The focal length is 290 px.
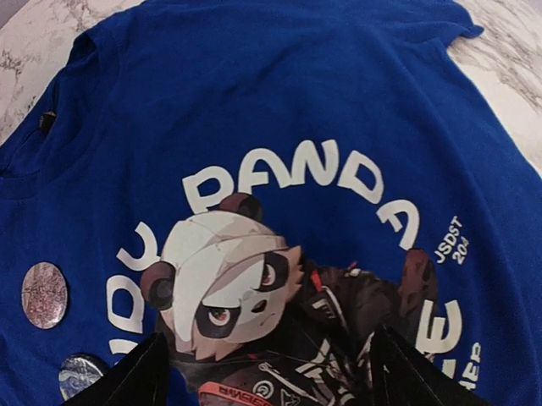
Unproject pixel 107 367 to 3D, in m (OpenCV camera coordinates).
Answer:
(-0.090, 0.096, 0.133)

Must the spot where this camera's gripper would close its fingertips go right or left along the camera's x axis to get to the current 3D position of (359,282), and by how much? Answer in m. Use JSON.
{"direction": "right", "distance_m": 0.043}

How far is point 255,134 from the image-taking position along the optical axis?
16.7 centimetres

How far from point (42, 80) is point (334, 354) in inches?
12.48

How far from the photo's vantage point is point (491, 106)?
6.69 inches

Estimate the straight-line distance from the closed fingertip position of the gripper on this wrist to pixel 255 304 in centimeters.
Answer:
4.7

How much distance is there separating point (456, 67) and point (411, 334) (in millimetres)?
180

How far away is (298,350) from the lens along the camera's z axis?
0.134 metres

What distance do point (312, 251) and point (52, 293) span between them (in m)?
0.161

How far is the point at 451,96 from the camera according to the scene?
0.529 ft

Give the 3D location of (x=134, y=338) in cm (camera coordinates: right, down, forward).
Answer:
(-6.7, 7.1, 12.8)

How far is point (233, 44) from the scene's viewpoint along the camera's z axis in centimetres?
18.7

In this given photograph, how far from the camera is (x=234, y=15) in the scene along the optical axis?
0.196m

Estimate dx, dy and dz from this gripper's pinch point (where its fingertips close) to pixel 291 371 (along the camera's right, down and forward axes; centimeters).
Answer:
(1.3, 3.5, 3.7)

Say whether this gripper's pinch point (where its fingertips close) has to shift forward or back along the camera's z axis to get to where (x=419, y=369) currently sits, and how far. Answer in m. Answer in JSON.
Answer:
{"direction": "back", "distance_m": 0.032}

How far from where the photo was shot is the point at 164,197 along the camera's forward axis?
0.524ft

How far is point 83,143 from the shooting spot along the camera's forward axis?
0.557 ft

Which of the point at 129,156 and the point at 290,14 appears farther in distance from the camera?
the point at 290,14

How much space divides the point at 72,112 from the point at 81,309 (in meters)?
0.137

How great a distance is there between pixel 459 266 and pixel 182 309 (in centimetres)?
15.6

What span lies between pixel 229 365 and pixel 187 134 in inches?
5.25

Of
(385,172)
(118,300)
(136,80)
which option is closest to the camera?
(118,300)

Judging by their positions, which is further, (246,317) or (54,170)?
(54,170)

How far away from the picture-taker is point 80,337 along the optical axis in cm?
13.8

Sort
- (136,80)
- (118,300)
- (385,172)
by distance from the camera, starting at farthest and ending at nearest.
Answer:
(136,80), (385,172), (118,300)

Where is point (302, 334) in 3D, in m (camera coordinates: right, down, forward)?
(0.019, 0.067, 0.136)
